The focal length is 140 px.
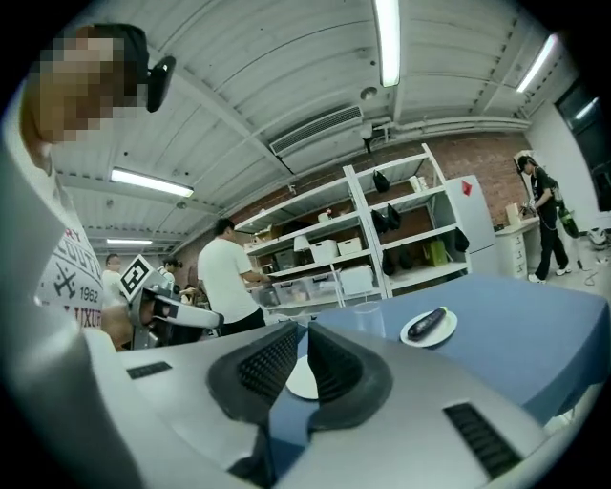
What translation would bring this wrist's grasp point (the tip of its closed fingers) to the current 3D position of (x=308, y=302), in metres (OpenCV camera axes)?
(0.047, 0.569, 1.493)

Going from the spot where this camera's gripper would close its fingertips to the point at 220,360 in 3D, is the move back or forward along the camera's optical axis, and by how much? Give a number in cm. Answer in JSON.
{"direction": "back", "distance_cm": 4.9}

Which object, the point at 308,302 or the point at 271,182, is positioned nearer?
the point at 308,302

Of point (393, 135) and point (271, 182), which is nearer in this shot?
point (393, 135)

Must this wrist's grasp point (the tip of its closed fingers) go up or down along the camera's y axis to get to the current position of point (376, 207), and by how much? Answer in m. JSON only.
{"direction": "up", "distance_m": 0.476}

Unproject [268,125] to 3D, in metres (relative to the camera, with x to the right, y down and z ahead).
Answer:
(-0.410, -1.379, 1.297)

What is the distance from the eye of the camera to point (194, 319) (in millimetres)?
159

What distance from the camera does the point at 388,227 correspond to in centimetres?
129.8

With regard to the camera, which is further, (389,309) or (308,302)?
(308,302)

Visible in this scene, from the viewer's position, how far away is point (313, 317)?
59.39 inches

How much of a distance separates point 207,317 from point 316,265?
147.8 centimetres

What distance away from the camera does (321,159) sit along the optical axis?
201.5cm

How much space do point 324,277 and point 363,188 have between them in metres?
1.325

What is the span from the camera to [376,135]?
1764 millimetres

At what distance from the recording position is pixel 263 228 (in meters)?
2.423

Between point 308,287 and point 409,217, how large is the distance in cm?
167.0

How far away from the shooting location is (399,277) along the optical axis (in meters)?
1.437

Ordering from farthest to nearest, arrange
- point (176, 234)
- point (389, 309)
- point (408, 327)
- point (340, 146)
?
point (176, 234) > point (340, 146) > point (389, 309) > point (408, 327)

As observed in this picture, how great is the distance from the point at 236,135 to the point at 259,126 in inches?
12.48

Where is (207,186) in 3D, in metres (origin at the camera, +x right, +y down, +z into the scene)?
(-1.794, -1.135, 2.226)

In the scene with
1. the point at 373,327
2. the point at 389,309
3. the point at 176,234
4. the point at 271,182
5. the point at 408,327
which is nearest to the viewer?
the point at 373,327

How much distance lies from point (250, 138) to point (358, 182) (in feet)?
4.559

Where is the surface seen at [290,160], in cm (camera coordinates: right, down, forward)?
(-21.5, -128.5, 191.3)

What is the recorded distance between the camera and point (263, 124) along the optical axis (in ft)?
4.795

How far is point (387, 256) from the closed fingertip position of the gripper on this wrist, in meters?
1.434

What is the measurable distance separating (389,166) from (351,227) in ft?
3.181

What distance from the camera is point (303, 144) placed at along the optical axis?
5.635ft
